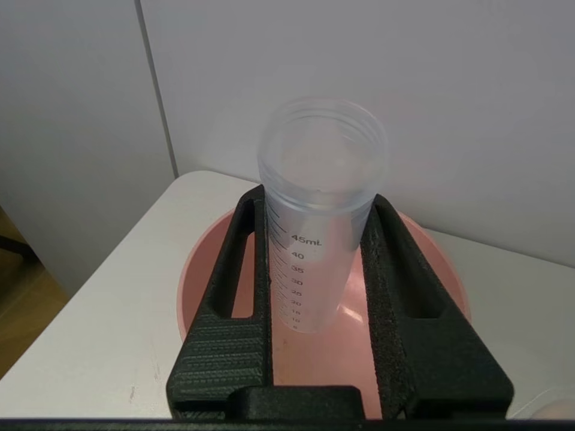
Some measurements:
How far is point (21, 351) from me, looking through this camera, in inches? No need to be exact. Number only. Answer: 40
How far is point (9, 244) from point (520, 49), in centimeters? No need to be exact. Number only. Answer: 136
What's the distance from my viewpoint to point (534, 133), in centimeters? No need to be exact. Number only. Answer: 25
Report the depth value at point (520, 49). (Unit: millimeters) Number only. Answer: 217
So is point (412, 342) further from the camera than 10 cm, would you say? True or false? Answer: false
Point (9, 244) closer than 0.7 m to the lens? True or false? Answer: false
